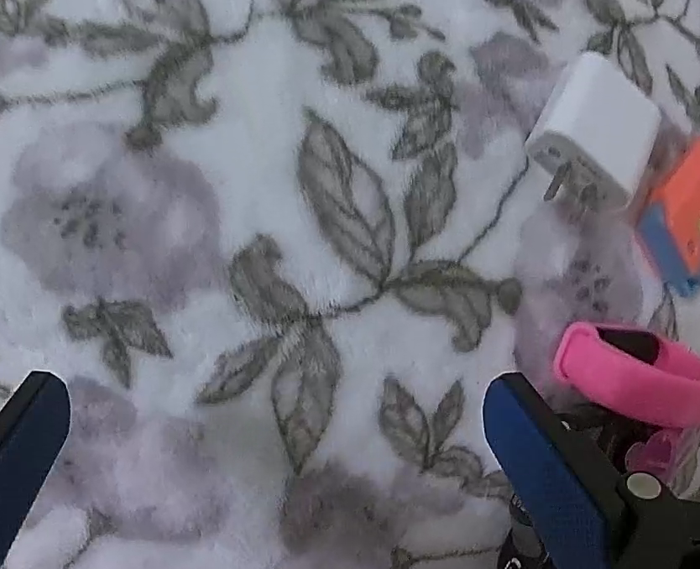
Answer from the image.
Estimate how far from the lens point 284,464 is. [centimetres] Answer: about 15.1 centimetres
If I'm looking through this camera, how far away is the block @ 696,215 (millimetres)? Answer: about 168 millimetres
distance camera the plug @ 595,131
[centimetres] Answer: about 15.6 centimetres
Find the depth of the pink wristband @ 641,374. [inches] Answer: about 5.2 inches
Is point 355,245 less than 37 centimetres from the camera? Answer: yes
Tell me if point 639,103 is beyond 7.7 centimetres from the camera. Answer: yes
